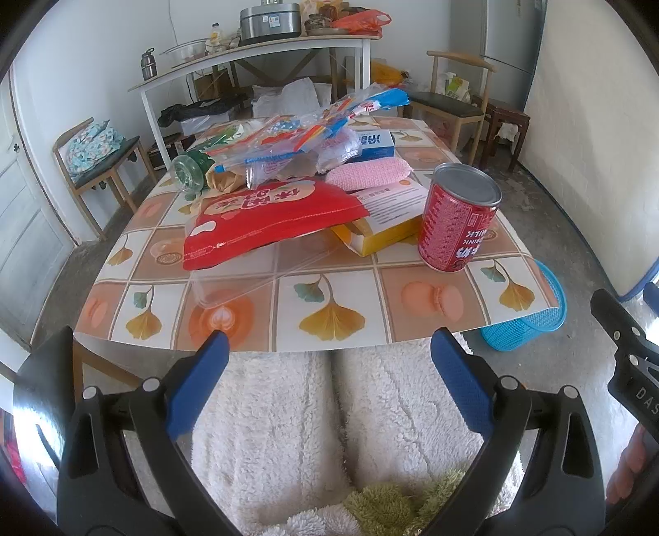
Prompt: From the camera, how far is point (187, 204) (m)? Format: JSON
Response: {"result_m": 0.356}

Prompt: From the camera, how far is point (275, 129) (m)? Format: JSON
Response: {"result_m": 0.283}

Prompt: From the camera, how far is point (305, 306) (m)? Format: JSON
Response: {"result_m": 0.231}

